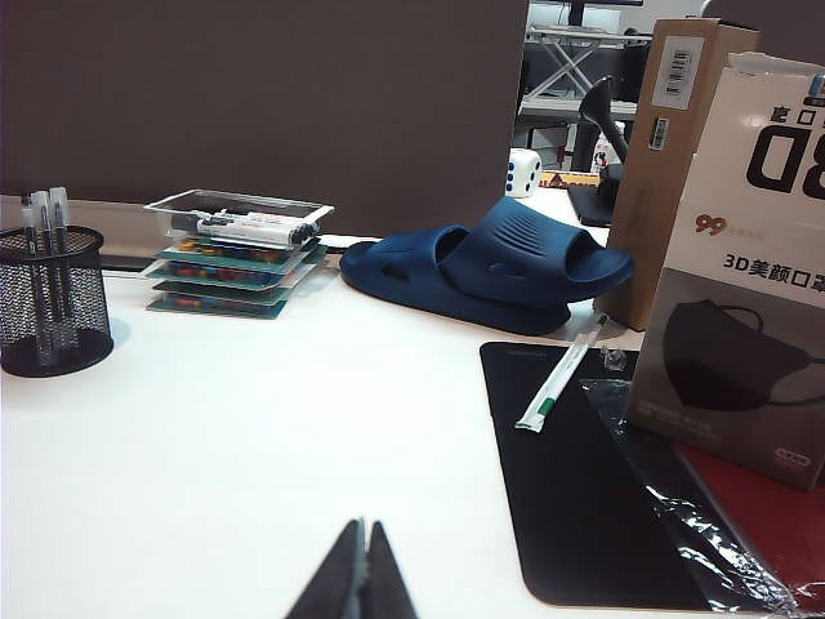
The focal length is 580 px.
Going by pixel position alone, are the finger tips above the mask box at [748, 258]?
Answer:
No.
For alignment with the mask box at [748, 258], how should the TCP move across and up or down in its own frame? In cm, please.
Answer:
You'd move 20 cm right and 8 cm down.
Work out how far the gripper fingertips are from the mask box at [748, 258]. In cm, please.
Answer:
Looks like 34 cm.
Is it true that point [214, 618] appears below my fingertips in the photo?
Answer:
Yes.
